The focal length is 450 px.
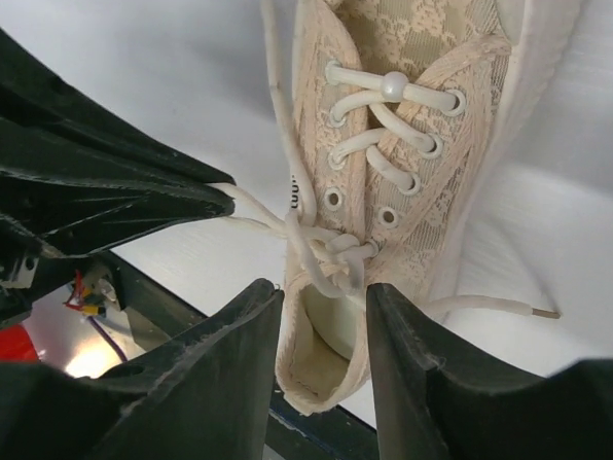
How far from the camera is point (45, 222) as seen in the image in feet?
0.617

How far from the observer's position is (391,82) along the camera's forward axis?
14.0cm

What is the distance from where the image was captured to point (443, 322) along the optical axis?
251 millimetres

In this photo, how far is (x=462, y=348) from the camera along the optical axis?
8.5 centimetres

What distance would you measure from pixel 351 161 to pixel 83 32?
27.3 cm

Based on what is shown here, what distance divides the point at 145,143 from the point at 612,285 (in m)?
0.206

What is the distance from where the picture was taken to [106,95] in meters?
0.350

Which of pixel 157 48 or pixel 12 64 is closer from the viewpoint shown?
pixel 12 64

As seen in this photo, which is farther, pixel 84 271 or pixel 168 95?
pixel 84 271

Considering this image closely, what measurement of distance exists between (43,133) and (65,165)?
0.52 inches

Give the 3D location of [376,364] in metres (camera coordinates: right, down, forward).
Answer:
(0.019, 0.037, 0.120)

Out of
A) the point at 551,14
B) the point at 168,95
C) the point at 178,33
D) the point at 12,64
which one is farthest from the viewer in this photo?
the point at 168,95

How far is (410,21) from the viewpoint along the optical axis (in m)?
0.152

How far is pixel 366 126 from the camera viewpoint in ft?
0.525

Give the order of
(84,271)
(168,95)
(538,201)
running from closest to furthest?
1. (538,201)
2. (168,95)
3. (84,271)

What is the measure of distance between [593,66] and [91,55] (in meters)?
0.332

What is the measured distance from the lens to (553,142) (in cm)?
17.2

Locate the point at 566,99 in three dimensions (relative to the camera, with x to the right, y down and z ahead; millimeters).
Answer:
(99, -50, 162)

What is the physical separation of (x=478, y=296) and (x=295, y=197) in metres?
0.114

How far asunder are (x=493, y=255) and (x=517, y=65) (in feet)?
0.349

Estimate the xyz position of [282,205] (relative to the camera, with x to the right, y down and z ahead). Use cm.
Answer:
(-1.5, -1.6, 28.8)

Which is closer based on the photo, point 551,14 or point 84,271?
point 551,14

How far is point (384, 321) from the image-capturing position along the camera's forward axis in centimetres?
10.5
